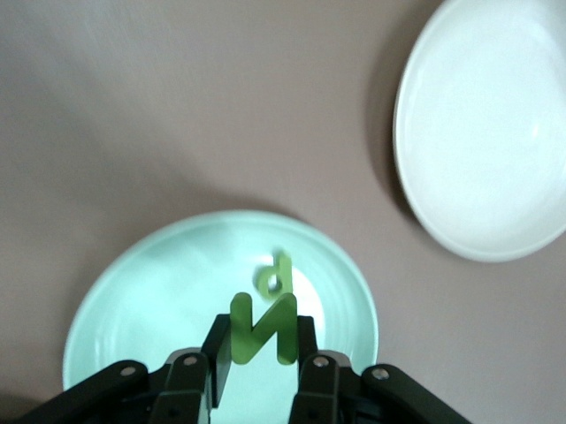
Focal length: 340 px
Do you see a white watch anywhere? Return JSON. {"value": false}
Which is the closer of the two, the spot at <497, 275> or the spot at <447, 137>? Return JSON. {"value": "spot at <447, 137>"}
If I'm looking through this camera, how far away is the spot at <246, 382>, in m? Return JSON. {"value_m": 0.255}
